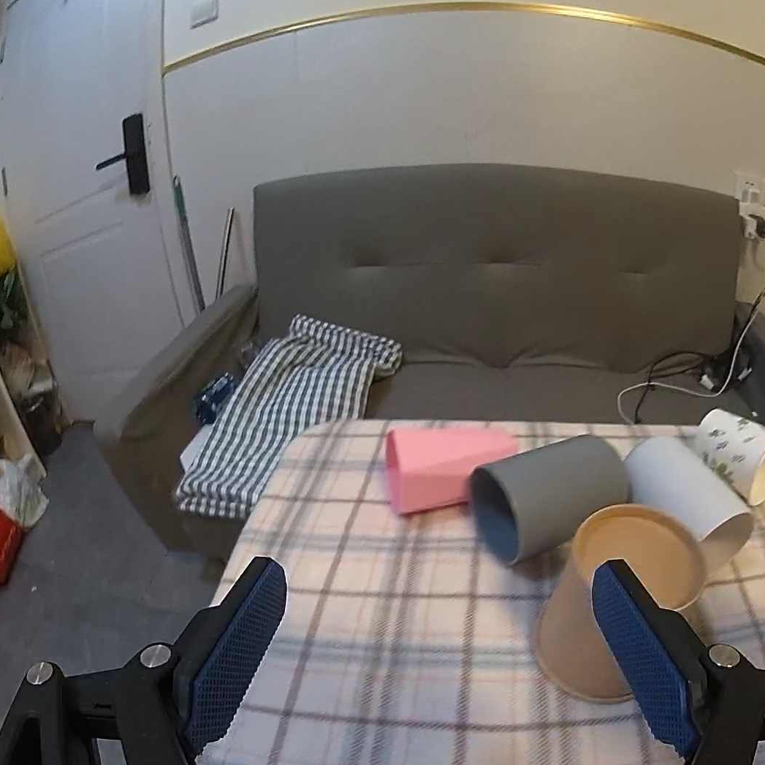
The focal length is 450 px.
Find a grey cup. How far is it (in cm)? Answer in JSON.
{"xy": [529, 502], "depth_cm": 27.3}
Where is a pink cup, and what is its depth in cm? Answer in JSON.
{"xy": [427, 462], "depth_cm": 31.8}
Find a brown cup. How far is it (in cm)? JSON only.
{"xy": [651, 541], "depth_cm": 21.7}
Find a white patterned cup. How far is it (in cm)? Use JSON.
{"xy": [744, 452], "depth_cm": 32.3}
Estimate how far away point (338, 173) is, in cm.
85.9
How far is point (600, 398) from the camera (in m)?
0.873
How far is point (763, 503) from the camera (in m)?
0.338
